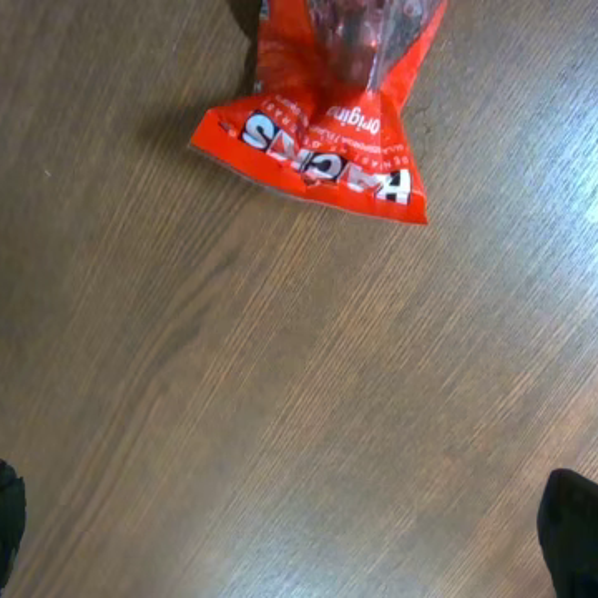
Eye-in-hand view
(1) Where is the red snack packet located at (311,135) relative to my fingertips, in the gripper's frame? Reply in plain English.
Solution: The fingertips will meet the red snack packet located at (311,135) after a gripper-frame move of 1.3 centimetres right, 3.7 centimetres up and 18.1 centimetres forward.
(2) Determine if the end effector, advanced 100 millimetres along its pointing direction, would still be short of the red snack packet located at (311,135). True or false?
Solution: true
